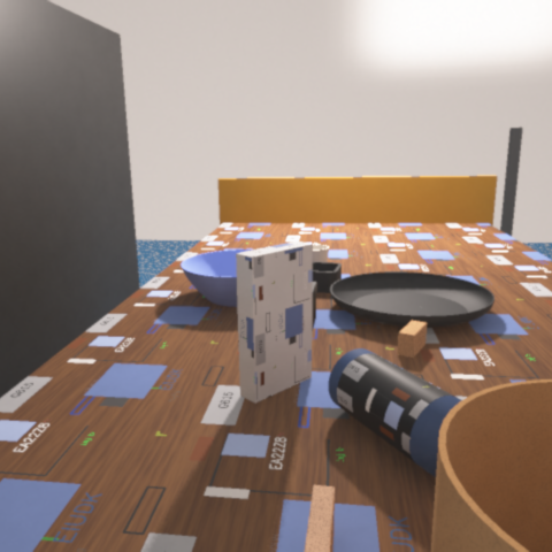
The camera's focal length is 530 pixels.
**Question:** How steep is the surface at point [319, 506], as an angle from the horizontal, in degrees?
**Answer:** 0

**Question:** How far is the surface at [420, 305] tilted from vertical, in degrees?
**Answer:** 90

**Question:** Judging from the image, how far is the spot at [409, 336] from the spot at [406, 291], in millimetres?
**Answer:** 287

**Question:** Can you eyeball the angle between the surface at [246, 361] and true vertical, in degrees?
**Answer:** 0

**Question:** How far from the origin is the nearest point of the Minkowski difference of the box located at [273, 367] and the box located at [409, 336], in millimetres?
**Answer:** 129

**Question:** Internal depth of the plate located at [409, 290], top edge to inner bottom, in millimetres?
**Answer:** 29

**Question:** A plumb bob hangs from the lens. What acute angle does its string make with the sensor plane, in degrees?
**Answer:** 15

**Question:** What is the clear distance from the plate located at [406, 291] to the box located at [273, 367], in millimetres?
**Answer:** 172

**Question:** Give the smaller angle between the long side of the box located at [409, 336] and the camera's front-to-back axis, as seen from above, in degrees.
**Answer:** 31

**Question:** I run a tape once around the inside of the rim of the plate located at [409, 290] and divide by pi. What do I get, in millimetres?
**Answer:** 243

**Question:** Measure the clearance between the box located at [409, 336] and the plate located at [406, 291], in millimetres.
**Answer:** 18

